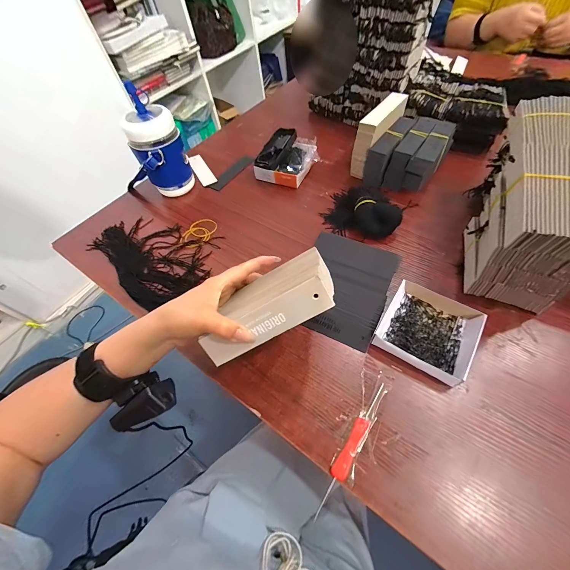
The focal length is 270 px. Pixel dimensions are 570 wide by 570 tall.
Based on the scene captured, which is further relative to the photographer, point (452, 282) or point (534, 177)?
point (452, 282)

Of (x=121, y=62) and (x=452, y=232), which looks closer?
(x=452, y=232)

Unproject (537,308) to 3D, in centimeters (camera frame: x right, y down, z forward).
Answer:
(32.7, 3.0, 34.4)

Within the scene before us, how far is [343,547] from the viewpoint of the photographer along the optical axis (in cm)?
36.8

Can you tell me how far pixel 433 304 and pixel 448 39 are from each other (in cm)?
122.4

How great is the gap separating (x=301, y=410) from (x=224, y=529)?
194 mm

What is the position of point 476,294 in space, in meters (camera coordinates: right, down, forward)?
(0.266, 0.013, 0.369)

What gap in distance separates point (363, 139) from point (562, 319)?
40.7cm

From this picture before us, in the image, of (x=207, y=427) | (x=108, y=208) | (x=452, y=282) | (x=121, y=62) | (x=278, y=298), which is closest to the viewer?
(x=278, y=298)

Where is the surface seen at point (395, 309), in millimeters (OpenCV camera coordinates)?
(152, 34, 367)

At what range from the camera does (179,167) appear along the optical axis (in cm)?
51.8

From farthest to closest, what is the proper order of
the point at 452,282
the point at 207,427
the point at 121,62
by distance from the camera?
the point at 121,62 → the point at 207,427 → the point at 452,282

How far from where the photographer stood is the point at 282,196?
539 mm

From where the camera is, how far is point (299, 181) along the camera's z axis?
0.535m

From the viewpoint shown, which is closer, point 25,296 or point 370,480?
point 370,480

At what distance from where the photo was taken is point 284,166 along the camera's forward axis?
1.833 ft

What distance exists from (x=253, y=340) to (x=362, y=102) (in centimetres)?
63.3

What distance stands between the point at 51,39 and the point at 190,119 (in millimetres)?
643

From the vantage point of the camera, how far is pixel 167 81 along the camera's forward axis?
130.1 centimetres

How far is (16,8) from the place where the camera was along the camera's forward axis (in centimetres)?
78.4

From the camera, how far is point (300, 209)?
1.689 ft

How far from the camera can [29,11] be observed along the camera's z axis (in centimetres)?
81.6

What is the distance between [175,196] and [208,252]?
182 mm
